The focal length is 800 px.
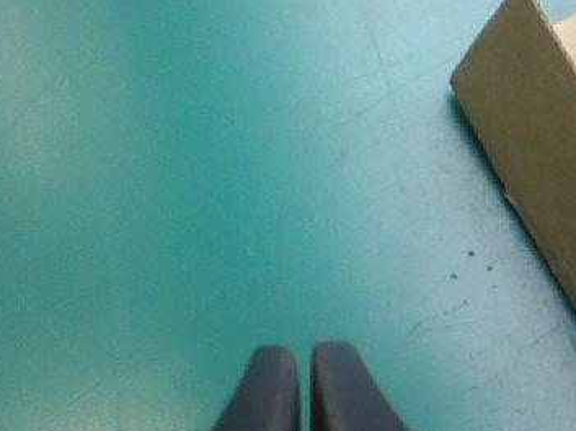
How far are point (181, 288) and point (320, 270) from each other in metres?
0.069

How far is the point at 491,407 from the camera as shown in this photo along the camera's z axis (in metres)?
0.366

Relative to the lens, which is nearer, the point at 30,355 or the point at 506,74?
the point at 506,74

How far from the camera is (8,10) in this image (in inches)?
17.43

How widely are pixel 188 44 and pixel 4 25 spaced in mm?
105

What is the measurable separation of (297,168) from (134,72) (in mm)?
103

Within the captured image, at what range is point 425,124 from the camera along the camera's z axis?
394mm

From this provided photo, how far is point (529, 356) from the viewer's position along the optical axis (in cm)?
36.7

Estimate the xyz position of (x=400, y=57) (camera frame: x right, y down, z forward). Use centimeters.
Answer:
(5.7, -7.9, 40.3)

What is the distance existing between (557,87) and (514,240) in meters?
0.102

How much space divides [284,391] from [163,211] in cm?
31.3

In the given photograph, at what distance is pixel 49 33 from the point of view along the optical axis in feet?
1.431

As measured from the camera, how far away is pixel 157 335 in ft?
1.298

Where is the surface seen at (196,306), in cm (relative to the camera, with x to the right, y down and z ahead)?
(-4.5, 4.4, 39.5)

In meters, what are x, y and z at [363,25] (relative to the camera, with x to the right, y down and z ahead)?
(0.038, -0.097, 0.409)

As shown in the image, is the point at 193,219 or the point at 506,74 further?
the point at 193,219

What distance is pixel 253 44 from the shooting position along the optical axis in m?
0.416

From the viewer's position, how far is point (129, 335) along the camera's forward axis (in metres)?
0.398

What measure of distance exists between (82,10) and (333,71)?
0.142 meters

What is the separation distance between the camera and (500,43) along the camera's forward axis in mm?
324
